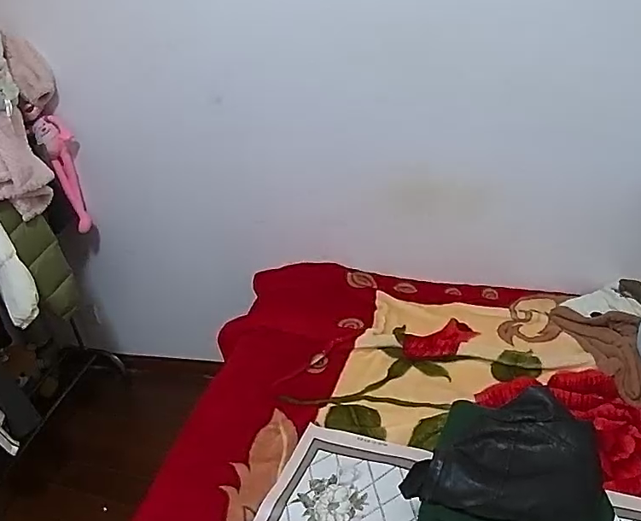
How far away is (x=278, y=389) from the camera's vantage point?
104.3 centimetres

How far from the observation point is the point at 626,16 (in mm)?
898

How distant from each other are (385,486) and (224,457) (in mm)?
300

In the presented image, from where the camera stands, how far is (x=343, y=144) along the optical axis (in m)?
1.279

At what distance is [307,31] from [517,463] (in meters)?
1.033

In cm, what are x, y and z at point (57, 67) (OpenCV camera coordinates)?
(-83.3, -63.9, 141.5)

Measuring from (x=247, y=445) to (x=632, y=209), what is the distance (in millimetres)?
992

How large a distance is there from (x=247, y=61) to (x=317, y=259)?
22.56 inches

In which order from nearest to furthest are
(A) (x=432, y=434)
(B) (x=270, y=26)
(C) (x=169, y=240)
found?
(A) (x=432, y=434)
(B) (x=270, y=26)
(C) (x=169, y=240)

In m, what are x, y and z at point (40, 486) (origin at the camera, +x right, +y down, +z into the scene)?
(-0.958, 0.651, 1.429)

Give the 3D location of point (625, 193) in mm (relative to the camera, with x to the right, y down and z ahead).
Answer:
(686, -189, 1067)

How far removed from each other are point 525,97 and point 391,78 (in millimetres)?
303

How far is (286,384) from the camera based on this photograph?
105.3 cm

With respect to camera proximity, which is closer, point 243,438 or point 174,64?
point 243,438

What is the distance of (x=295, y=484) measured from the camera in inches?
32.18

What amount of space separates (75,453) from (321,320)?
994 millimetres

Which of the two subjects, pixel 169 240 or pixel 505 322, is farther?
pixel 169 240

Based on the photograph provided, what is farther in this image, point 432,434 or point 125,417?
point 125,417

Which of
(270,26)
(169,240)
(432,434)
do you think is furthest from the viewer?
(169,240)

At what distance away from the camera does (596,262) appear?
116.8 centimetres

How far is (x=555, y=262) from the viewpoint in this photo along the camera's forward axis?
1213 millimetres

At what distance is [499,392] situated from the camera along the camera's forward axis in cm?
94.3

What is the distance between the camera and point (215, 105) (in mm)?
1339
